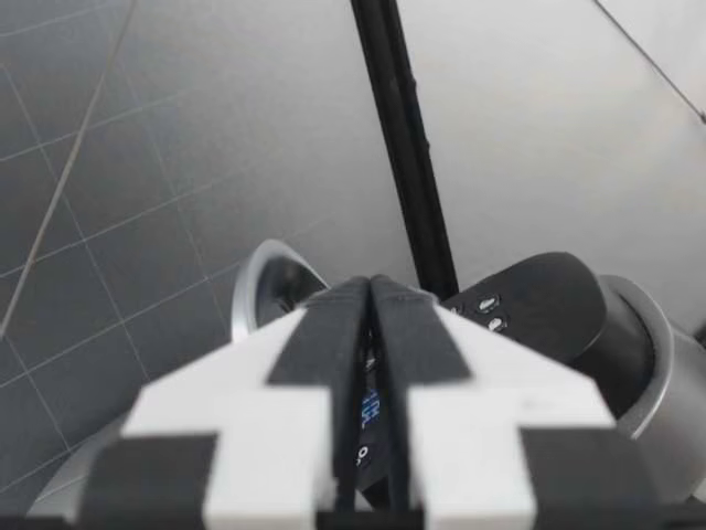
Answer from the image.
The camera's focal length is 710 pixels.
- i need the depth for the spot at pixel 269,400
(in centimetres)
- Somewhere near 6.6 centimetres.
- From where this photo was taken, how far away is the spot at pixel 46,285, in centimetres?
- Maybe 33.9 centimetres.
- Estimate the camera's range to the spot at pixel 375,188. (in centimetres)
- That's 44.9 centimetres.
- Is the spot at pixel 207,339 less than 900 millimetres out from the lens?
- Yes.
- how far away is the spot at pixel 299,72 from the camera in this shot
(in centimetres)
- Around 39.8 centimetres.
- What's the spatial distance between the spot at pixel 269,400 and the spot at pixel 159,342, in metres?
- I'd say 0.334 metres.
